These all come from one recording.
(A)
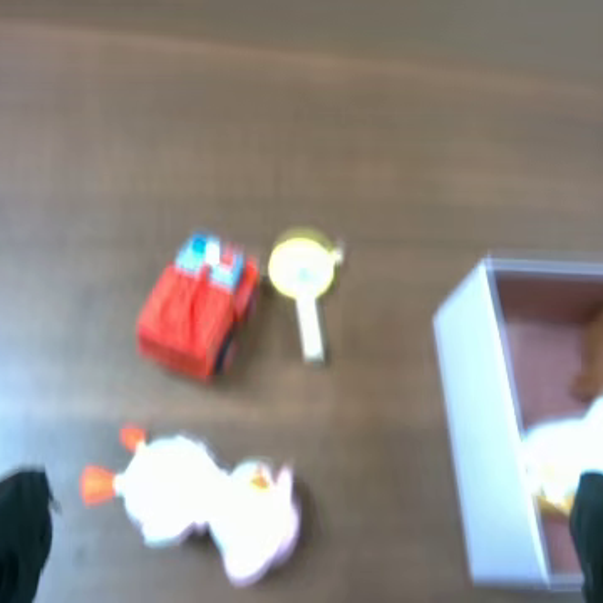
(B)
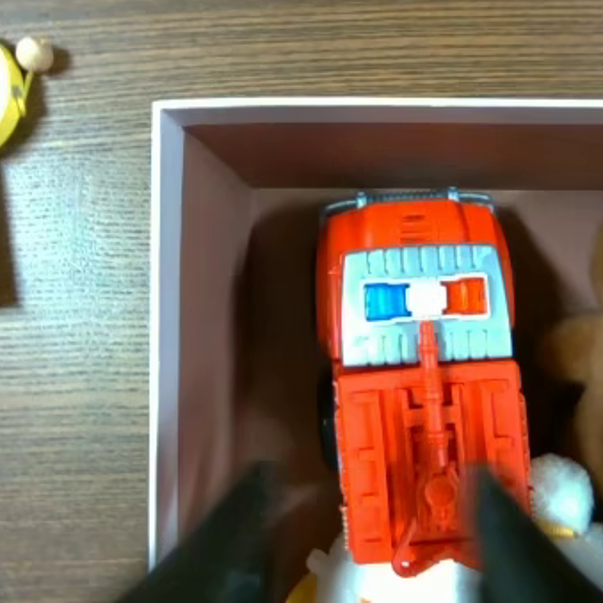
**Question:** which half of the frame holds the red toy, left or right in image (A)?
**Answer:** Left.

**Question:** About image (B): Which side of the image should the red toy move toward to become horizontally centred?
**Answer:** Left.

